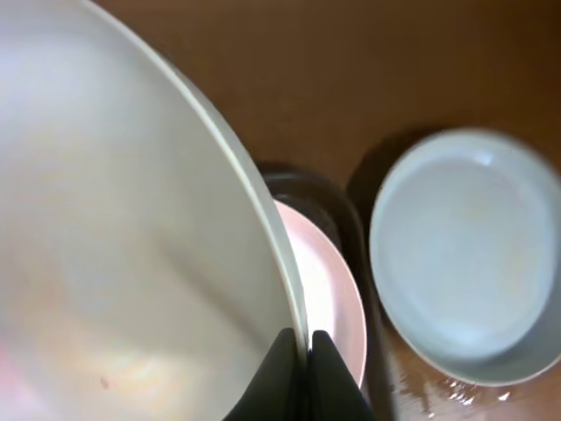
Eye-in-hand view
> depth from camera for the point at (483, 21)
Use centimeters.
35.2 cm
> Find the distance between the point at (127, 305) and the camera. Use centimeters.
12.6 cm
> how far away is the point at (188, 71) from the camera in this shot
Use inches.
11.5 in
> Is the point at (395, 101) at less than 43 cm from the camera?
Yes
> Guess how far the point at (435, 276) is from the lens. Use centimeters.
28.0 cm
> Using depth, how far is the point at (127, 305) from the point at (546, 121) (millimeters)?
382 mm
